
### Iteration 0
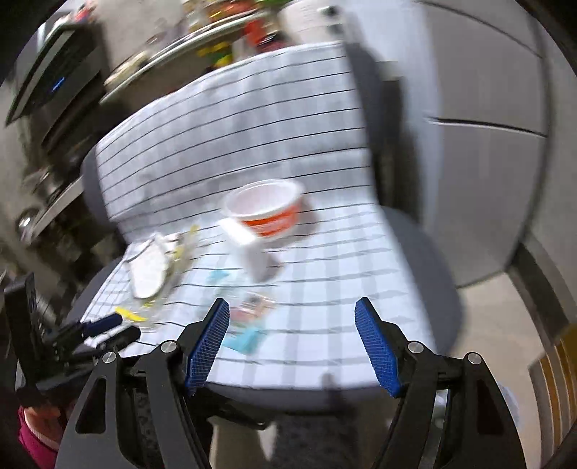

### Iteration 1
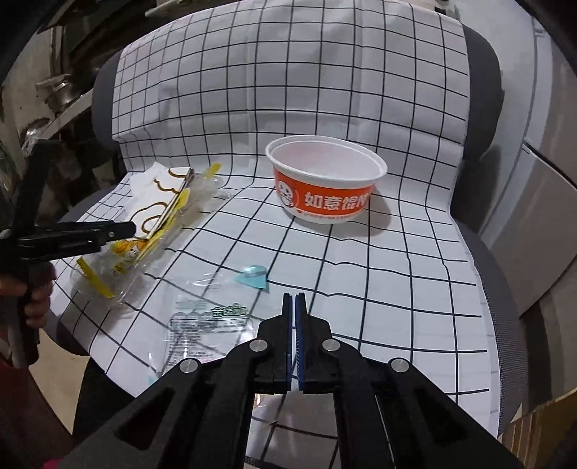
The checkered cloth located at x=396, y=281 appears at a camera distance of 7.9 inches.
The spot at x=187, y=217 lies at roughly 10.0 inches from the camera.
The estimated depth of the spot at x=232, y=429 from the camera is 1.5 inches.
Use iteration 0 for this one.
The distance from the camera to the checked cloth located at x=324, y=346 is 8.8 inches.
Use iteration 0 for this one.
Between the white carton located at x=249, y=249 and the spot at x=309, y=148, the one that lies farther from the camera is the spot at x=309, y=148.
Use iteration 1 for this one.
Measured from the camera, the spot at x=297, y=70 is 9.8 inches away.
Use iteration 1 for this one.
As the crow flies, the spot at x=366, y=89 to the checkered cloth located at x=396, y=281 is 10.2 inches.
